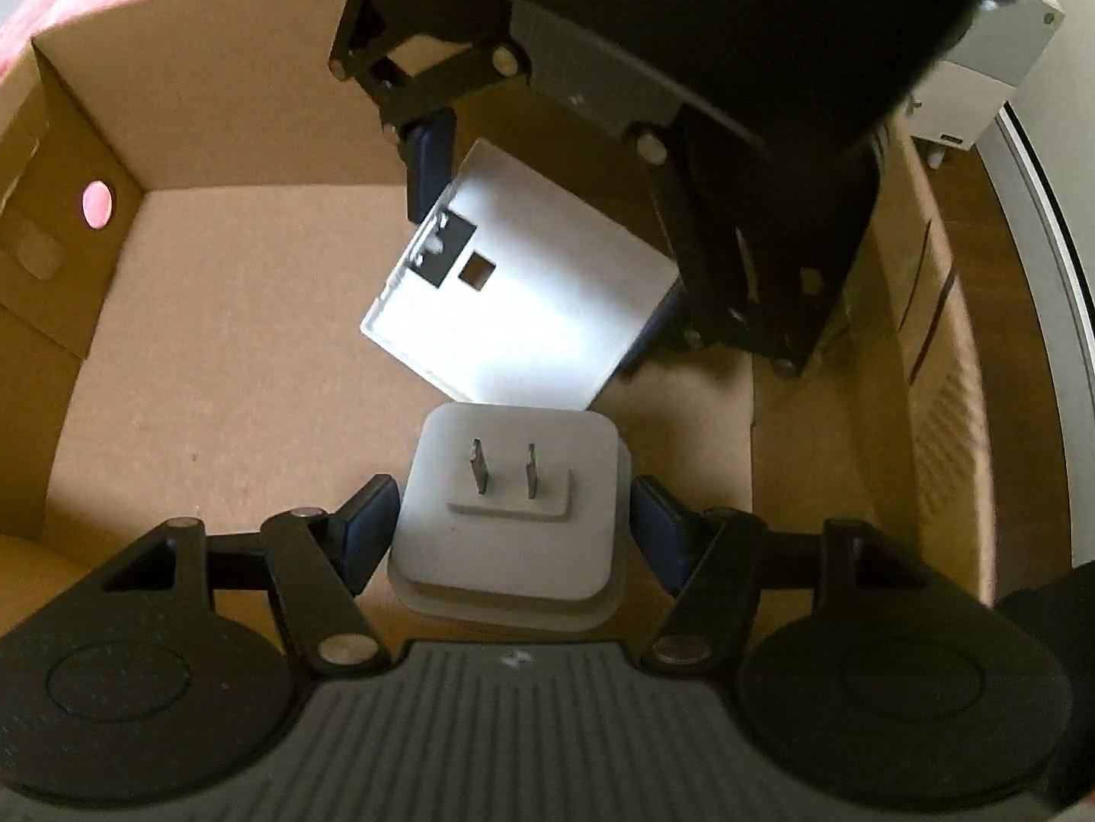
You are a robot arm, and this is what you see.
How broad is the white plug adapter at (511,530)? Looks like 5.6 centimeters.
Which is farther out, the white plug adapter at (511,530) or the cardboard box at (177,358)? It's the cardboard box.
